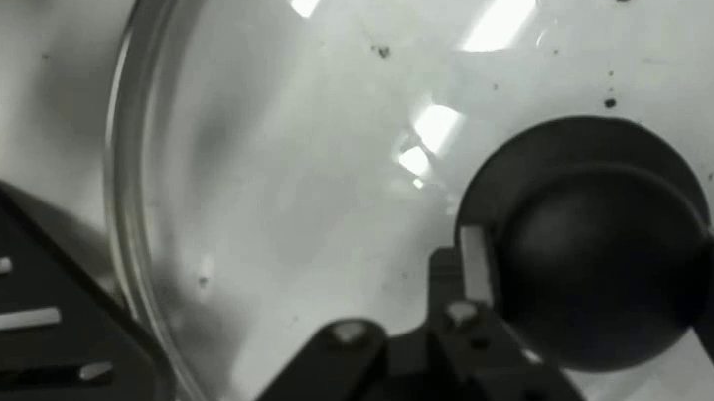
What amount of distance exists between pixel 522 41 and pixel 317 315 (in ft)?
0.351

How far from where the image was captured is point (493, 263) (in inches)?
5.74

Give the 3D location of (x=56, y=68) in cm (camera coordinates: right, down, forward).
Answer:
(-9.0, -4.0, 23.6)

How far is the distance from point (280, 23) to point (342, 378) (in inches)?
5.29

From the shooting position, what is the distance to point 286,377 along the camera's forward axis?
11.0 centimetres

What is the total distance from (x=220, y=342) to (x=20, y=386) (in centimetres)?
5.6

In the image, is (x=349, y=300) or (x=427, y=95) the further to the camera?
(x=349, y=300)

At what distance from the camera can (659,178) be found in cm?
15.0

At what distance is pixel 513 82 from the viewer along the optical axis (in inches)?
8.11

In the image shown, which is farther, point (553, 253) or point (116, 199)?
point (116, 199)

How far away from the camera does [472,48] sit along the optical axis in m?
0.206

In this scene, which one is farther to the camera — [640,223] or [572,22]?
[572,22]

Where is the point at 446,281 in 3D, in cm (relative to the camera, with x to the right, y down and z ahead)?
(1.9, 1.7, 15.0)

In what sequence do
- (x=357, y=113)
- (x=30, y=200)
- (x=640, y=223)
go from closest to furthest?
(x=640, y=223) → (x=357, y=113) → (x=30, y=200)

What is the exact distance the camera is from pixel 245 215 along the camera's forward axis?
0.234m

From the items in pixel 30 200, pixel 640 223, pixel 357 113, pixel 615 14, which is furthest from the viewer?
pixel 30 200

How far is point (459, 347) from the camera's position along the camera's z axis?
0.380 ft

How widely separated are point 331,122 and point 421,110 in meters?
0.028

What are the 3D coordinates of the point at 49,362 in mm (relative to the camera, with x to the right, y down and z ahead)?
(-86, 46, 221)

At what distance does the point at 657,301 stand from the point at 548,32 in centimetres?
8.7

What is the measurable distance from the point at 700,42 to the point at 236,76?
0.441 feet

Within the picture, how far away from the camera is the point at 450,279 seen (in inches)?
5.86

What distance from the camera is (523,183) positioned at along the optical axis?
16.1 centimetres
